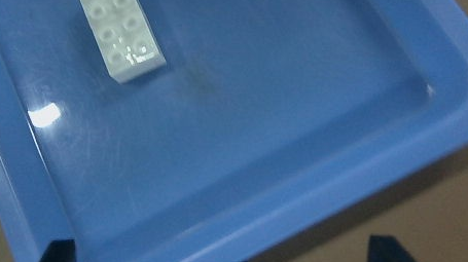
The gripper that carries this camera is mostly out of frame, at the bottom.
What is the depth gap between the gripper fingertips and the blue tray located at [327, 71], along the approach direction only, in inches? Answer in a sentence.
Looking down the gripper's axis, the fingertips are behind the blue tray located at [327, 71] by 5 in.
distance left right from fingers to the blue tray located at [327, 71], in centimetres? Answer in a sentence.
Measured sideways from the fingers, the position of the blue tray located at [327, 71] is 7 cm to the right.
